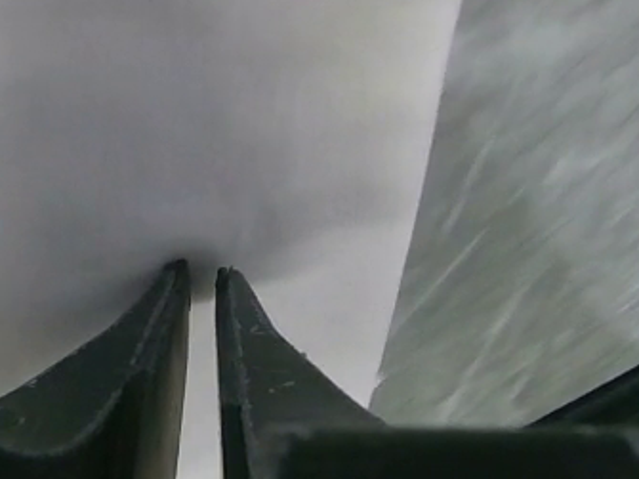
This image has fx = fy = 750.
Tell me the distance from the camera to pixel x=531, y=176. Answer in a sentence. Along the camera's viewing axis, pixel x=531, y=176 is 0.204 metres out.
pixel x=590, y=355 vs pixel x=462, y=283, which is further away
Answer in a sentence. Of pixel x=590, y=355 and pixel x=462, y=283, the more remote from the camera is pixel x=590, y=355.
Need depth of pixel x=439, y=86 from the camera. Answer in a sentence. The camera's distance to pixel x=439, y=86 comes out to 0.162 metres.
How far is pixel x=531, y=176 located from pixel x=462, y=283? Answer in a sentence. From pixel x=531, y=176 to pixel x=462, y=283 it is 0.035 metres.
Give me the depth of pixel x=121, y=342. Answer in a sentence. Along the camera's viewing axis, pixel x=121, y=342 is 0.101 metres out.
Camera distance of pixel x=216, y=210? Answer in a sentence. In this image, the depth of pixel x=216, y=210 is roughly 0.145 metres.
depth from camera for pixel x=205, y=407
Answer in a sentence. Looking through the camera, pixel x=205, y=407 is about 0.180 metres away.
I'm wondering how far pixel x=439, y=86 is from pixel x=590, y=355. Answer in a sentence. As the crow flies, pixel x=590, y=355 to pixel x=439, y=86 is 0.176 metres.
